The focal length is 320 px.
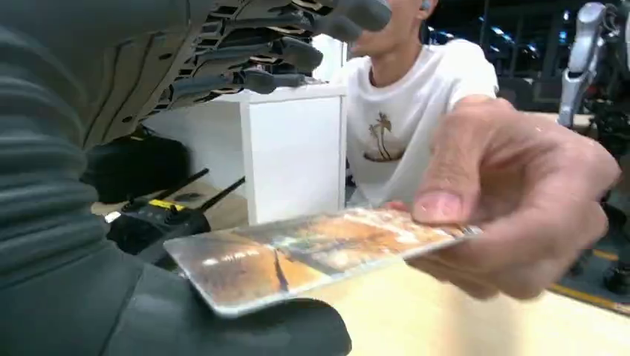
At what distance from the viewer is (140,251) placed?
0.420 meters

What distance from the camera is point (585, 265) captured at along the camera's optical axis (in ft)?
5.806

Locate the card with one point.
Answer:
(312, 253)

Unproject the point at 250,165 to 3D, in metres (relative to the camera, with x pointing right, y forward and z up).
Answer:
(-0.072, 0.378, 0.018)

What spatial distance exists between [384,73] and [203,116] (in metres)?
0.397

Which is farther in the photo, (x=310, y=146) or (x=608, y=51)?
(x=608, y=51)

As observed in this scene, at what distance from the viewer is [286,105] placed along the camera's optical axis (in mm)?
400

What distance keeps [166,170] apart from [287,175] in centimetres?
44.4

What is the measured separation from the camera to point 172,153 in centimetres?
75.2

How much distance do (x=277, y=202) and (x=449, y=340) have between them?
0.823 ft

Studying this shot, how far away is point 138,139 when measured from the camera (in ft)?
2.438

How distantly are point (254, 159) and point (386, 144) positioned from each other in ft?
1.381

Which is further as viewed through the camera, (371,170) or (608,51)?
(608,51)

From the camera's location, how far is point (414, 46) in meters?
0.619

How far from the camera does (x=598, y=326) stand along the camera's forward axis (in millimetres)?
354

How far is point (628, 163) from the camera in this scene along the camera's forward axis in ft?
5.188

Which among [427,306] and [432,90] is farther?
[432,90]

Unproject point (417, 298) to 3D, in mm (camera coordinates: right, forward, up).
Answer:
(129, 399, -147)
